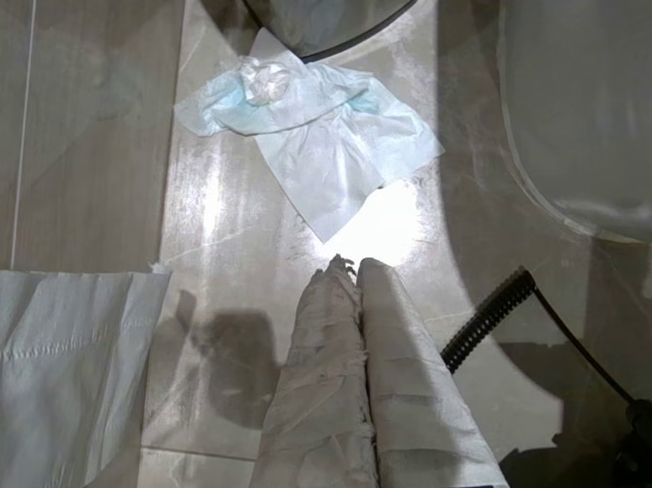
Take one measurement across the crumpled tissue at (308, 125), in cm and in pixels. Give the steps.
True size ≈ 19.1 cm
Opposite edges: (240, 69), (381, 187)
Size in pixels = √((381 − 240)² + (187 − 69)²) = 184 px
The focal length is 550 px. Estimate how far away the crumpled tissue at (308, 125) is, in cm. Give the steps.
Depth = focal length × true size ÷ size in pixels = 550 × 19.1 ÷ 184 = 57.1 cm
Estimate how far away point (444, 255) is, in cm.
58.6
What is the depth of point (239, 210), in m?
0.585
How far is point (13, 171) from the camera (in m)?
0.310
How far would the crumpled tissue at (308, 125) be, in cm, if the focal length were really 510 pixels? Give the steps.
Depth = focal length × true size ÷ size in pixels = 510 × 19.1 ÷ 184 = 52.9 cm
